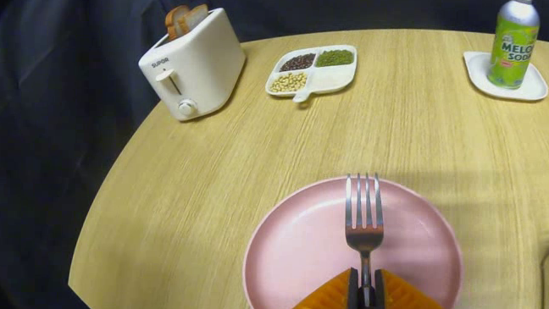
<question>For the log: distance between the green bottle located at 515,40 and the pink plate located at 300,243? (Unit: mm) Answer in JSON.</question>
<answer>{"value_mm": 397}</answer>
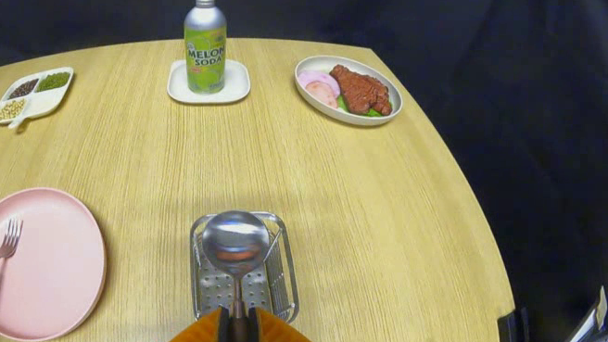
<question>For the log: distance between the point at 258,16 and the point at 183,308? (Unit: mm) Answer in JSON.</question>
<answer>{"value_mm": 699}</answer>
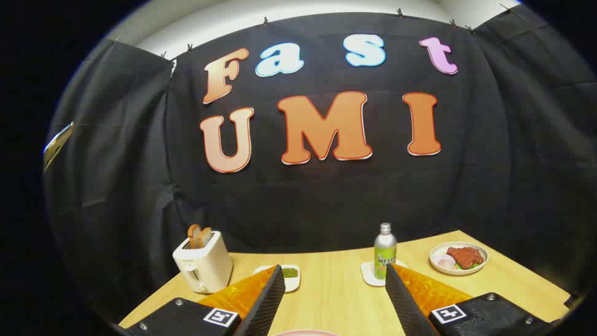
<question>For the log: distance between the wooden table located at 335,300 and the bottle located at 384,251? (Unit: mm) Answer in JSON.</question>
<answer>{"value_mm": 190}</answer>
